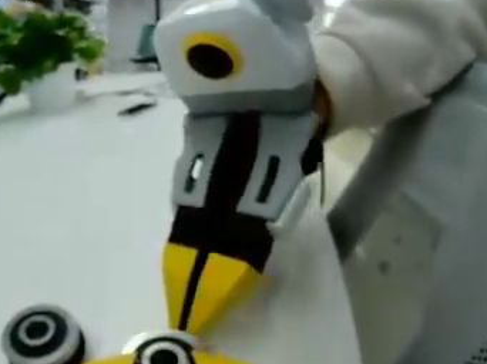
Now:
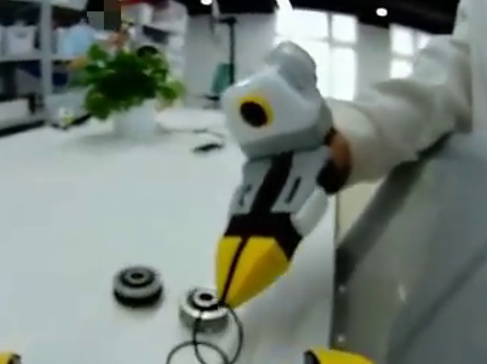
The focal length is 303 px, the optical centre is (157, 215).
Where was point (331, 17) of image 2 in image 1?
out of view
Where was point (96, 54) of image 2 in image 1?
[3, 21]
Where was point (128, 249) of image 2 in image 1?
[33, 267]
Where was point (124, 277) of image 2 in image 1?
[18, 337]
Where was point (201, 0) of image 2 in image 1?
out of view
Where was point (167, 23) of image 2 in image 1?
out of view
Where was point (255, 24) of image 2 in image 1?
out of view
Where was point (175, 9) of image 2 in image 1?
out of view
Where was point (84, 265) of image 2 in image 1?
out of view
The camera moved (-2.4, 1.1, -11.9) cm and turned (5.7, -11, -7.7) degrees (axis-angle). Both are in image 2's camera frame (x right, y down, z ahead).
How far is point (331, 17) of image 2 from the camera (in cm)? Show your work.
Same point in image 1: out of view, so can't triangulate
Depth by eye ≈ 350.0 cm
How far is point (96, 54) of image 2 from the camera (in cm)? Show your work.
Same point in image 1: (3, 21)
Lens distortion: too large to triangulate
Depth by eye ≈ 86.0 cm
